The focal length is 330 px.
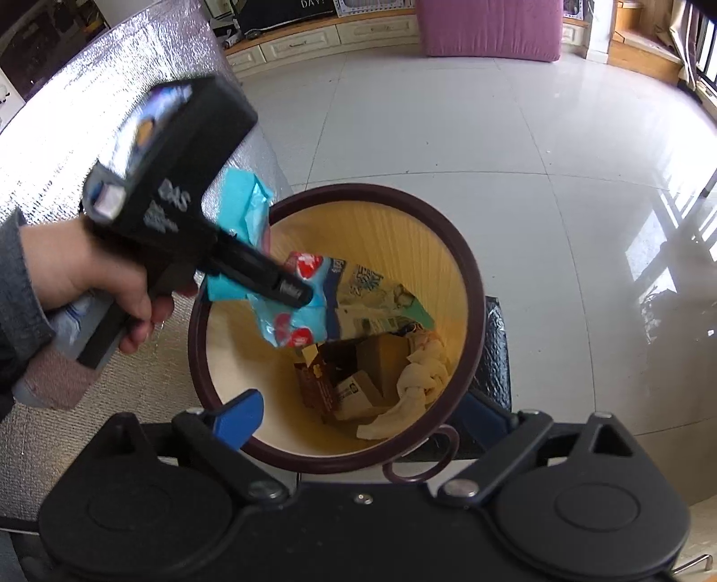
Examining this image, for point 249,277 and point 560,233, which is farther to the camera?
point 560,233

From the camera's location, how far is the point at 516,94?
3.550ft

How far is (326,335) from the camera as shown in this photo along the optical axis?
0.33 metres

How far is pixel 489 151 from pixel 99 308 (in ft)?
3.71

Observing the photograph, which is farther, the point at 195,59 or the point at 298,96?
the point at 298,96

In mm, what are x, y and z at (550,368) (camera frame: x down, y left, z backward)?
(130, -421, -680)

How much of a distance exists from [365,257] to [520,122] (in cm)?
108.3

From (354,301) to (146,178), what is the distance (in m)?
0.27

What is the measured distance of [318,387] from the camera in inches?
16.04

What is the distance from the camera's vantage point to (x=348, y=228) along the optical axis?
1.064 ft

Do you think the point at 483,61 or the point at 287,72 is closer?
the point at 483,61

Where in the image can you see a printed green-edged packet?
(381, 300)

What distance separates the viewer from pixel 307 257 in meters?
0.32

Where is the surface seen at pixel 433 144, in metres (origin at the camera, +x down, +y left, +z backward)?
(-0.569, -0.228, -1.025)

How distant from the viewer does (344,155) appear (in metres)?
1.08

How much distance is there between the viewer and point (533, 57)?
1.16 m

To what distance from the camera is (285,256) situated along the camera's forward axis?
333 millimetres

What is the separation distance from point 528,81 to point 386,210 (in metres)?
1.44
